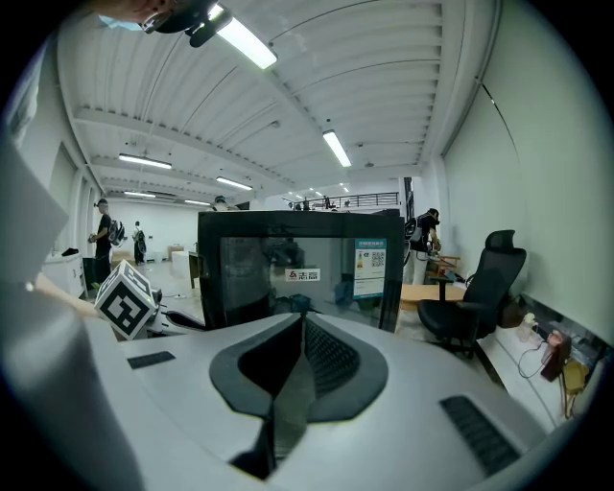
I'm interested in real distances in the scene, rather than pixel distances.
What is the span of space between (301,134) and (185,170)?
10.775 feet

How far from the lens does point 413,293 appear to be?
1325mm

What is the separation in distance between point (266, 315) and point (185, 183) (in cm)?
562.2

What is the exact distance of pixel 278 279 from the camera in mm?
261

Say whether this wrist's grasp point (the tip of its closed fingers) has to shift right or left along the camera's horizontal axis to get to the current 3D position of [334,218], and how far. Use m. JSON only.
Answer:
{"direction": "right", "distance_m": 0.054}

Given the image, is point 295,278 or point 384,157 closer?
point 295,278

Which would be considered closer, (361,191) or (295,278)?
(295,278)

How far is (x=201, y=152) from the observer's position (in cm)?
242.3

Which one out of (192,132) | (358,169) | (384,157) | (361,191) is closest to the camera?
(192,132)

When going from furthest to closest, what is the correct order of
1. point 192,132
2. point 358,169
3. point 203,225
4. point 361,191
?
point 361,191 > point 358,169 > point 192,132 > point 203,225

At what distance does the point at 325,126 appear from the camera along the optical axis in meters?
2.013

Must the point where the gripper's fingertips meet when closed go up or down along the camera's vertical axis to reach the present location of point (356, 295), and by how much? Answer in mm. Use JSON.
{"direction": "down", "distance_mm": 50}

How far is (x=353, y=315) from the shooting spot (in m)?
0.267

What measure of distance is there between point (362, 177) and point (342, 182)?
559 millimetres

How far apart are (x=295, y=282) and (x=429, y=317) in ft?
3.661

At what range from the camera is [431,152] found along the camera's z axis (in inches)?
78.25

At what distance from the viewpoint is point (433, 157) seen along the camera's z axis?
6.490ft

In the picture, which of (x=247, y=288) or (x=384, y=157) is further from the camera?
(x=384, y=157)

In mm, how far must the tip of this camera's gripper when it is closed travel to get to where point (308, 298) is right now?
167

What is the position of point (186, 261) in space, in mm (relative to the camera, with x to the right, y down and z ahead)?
(-2731, 410, 2678)

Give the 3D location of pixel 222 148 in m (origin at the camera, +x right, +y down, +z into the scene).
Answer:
(-1.768, -1.950, 2.398)

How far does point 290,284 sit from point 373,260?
165mm

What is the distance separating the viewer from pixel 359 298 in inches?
10.47

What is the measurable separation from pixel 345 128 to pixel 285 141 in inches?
45.34

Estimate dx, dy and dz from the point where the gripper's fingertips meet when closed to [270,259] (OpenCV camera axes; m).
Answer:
(-0.063, -0.023, 0.152)

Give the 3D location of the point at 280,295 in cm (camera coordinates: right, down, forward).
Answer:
(-5.3, 10.0, 26.3)

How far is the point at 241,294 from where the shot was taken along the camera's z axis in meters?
0.256
